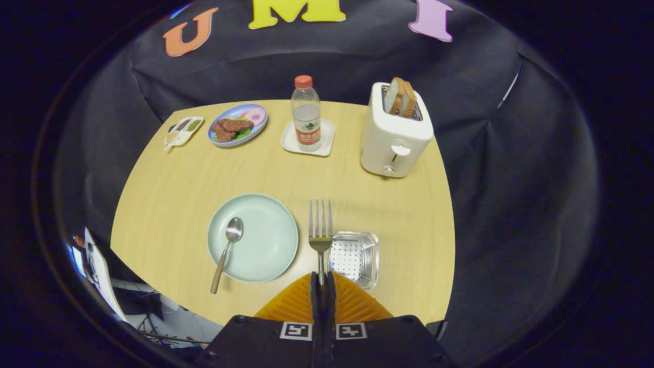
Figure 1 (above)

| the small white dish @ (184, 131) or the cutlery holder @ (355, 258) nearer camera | the cutlery holder |
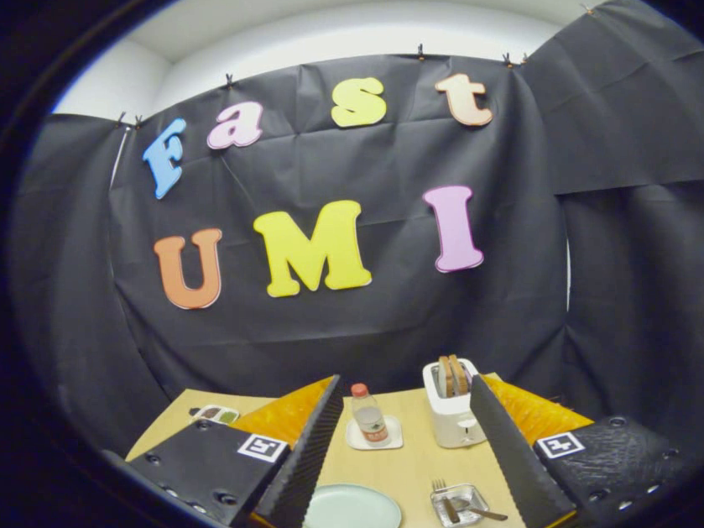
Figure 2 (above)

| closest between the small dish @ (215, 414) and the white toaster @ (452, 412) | the white toaster |
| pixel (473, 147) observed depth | 0.740 metres |
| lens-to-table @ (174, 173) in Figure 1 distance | 0.425 metres |
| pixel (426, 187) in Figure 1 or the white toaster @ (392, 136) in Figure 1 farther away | pixel (426, 187) in Figure 1 |
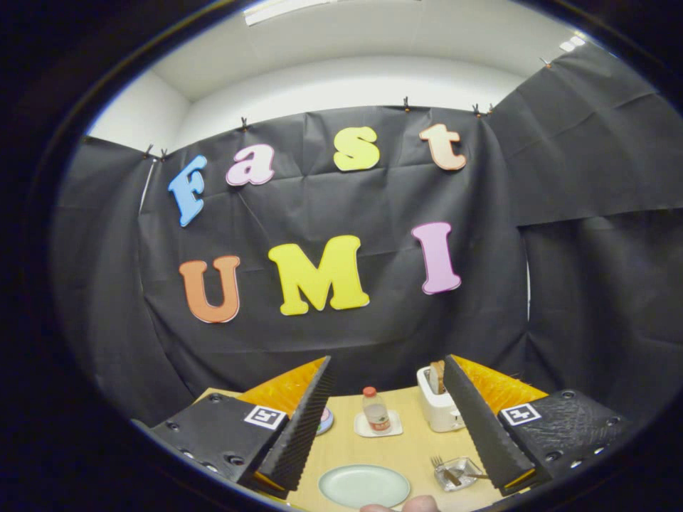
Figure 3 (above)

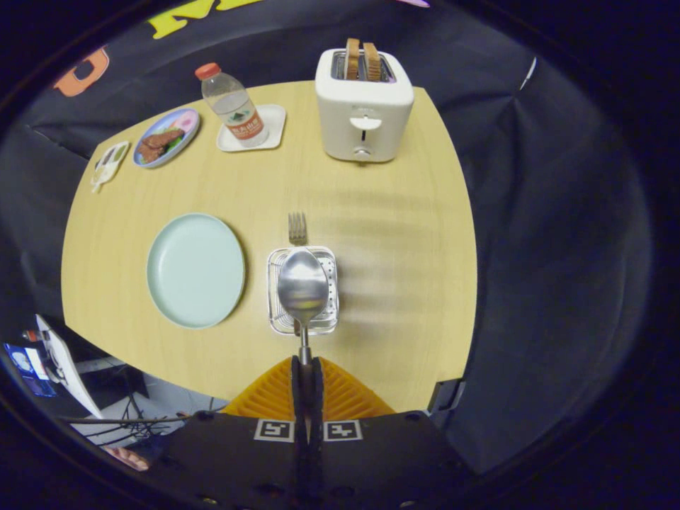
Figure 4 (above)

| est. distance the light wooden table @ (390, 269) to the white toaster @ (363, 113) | 0.246 metres |
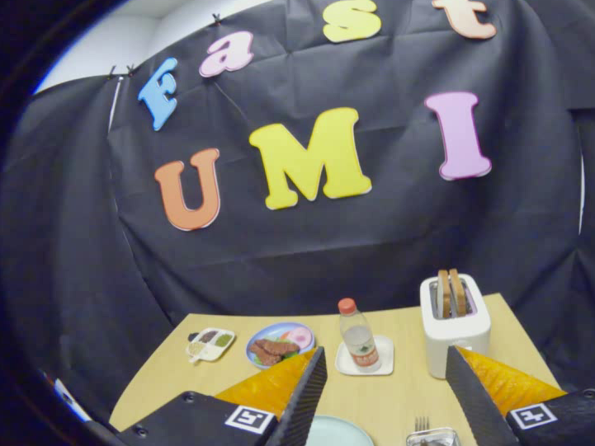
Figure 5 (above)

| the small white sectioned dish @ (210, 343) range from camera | 0.724 metres |
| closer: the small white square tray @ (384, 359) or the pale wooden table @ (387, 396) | the pale wooden table |
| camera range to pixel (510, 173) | 0.587 metres |
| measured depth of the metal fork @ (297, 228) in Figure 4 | 0.339 metres |
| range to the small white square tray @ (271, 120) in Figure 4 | 0.374 metres |
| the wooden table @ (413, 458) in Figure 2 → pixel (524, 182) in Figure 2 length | 0.972 metres |
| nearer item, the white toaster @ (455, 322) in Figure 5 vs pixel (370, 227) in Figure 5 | the white toaster @ (455, 322) in Figure 5 |
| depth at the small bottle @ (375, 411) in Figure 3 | 0.408 metres |
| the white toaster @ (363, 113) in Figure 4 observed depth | 0.222 metres |
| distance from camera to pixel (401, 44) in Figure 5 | 0.578 metres |
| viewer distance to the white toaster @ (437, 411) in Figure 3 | 0.362 metres |
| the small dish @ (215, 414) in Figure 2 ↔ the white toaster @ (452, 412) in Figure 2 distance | 0.703 metres |
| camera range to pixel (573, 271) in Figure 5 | 0.514 metres |
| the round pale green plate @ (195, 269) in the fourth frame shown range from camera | 0.321 metres |
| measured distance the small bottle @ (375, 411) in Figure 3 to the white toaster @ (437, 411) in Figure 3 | 0.143 metres |
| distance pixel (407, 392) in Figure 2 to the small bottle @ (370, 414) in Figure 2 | 0.308 metres |
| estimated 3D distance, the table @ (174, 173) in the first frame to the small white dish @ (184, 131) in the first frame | 0.199 metres |
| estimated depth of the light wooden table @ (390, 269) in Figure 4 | 0.330 metres |
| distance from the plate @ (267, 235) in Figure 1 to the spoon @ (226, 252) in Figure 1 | 0.105 metres |
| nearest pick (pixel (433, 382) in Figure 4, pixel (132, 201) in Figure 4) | pixel (433, 382) in Figure 4 |
